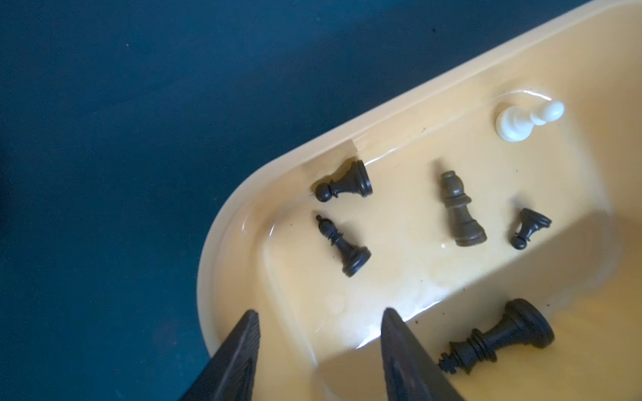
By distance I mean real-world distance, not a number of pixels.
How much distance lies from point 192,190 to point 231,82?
0.066 meters

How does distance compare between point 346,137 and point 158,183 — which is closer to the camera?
point 346,137

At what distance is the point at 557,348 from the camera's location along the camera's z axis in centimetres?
14.7

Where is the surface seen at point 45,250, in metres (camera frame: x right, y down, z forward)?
(-0.160, 0.027, 0.145)

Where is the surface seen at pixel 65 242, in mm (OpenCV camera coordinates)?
(-149, 23, 145)

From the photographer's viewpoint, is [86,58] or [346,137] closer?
[346,137]

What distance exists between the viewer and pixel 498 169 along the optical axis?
15.9 centimetres

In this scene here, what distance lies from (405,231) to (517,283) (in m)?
0.080

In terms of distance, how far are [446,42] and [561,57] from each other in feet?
0.194

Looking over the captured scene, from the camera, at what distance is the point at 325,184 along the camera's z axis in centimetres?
14.5

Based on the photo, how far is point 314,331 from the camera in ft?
0.507

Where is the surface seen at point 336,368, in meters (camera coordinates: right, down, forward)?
(0.009, 0.095, 0.156)

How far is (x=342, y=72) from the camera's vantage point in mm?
153

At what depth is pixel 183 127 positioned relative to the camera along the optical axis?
148mm

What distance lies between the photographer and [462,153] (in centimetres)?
15.7

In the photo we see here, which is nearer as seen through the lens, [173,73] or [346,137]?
[346,137]

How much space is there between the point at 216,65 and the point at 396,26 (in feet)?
0.377

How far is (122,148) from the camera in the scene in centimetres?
14.6

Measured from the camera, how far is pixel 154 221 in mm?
149

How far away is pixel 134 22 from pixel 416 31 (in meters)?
0.174

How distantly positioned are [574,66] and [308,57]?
15.0 cm
